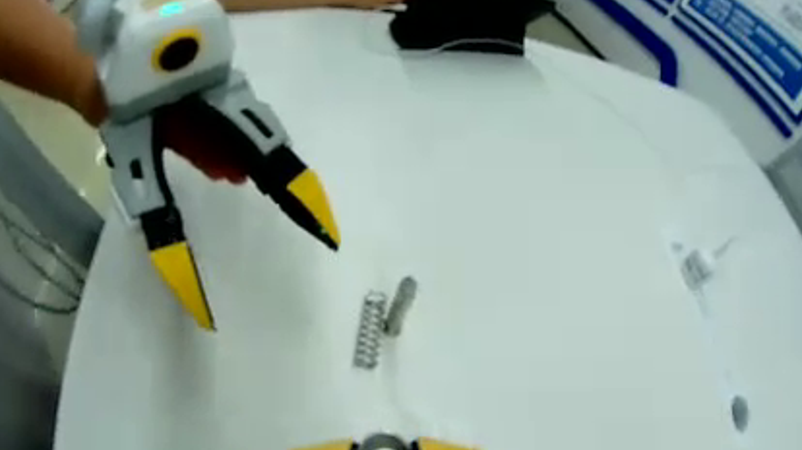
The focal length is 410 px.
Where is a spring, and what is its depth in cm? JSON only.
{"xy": [369, 336], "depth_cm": 27.0}
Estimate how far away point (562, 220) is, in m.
0.379
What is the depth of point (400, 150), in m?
0.396
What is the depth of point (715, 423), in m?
0.269
